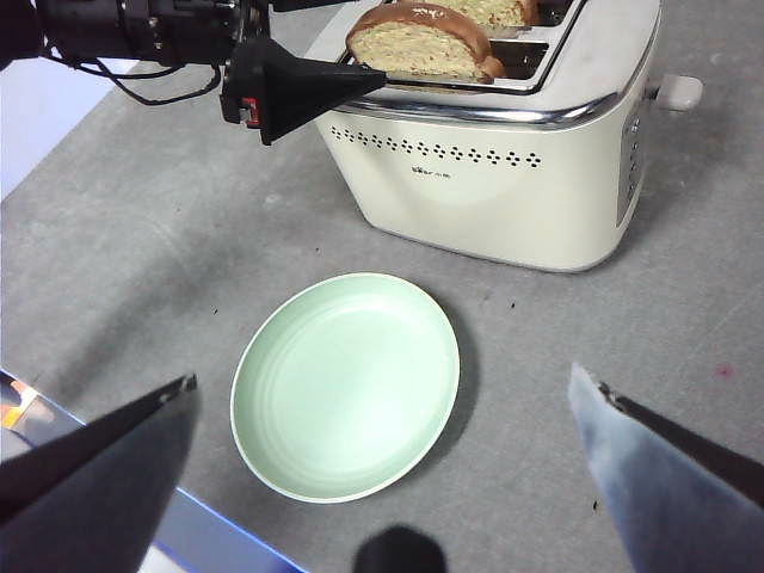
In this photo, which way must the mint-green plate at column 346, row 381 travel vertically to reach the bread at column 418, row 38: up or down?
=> Up
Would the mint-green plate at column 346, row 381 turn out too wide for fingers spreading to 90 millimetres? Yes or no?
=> Yes
